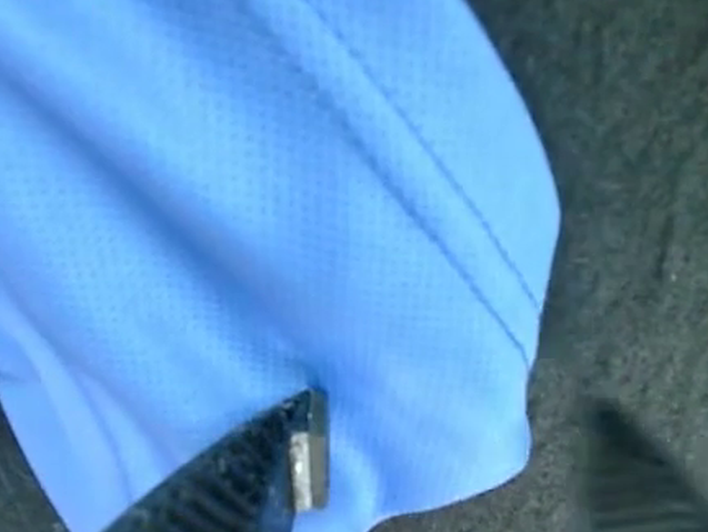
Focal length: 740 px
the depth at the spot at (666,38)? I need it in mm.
110 mm
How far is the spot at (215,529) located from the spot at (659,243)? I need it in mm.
84 mm
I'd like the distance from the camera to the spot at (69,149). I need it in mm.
117 mm
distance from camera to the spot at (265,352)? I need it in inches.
5.0 in
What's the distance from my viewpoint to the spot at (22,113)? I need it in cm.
11.5 cm
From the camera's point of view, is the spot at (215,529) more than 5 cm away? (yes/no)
Yes
